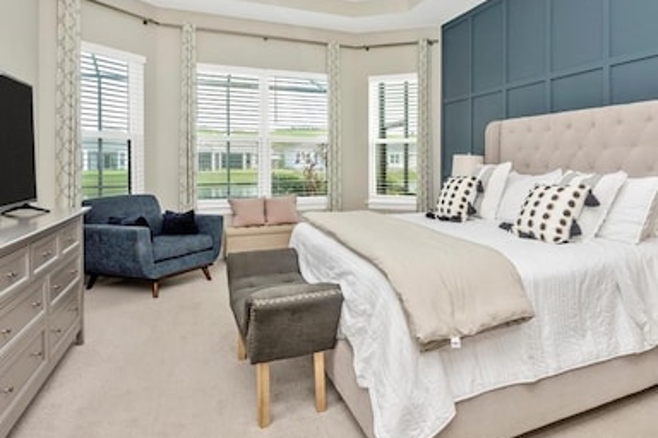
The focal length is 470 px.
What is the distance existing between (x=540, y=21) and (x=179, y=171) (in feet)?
14.7

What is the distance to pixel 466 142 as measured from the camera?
214 inches

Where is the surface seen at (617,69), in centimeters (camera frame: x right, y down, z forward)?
(227, -118, 330)

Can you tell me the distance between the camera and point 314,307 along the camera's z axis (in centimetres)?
232

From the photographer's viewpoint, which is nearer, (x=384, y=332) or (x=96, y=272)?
(x=384, y=332)

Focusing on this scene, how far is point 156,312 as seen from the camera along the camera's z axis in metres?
4.35

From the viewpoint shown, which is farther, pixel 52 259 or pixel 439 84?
pixel 439 84

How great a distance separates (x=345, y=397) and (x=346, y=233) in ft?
3.03

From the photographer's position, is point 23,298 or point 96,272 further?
point 96,272

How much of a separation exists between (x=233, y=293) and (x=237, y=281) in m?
0.15

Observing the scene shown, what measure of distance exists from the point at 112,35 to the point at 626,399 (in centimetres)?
579

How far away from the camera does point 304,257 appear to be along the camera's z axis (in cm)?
331

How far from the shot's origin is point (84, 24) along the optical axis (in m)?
5.17

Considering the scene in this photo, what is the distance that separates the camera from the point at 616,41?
327 centimetres

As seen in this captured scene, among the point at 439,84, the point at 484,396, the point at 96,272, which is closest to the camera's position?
the point at 484,396

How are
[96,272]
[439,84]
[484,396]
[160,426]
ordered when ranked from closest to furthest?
[484,396] → [160,426] → [96,272] → [439,84]

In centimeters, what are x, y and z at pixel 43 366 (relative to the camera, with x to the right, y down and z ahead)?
(-144, 75, 287)

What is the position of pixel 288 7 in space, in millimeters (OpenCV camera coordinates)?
(-456, -2549, 5595)

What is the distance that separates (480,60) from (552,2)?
1234 mm

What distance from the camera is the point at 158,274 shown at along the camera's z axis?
475 cm

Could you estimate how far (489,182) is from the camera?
12.9 feet

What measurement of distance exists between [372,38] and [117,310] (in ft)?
14.6

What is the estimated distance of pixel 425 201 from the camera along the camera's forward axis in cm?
621
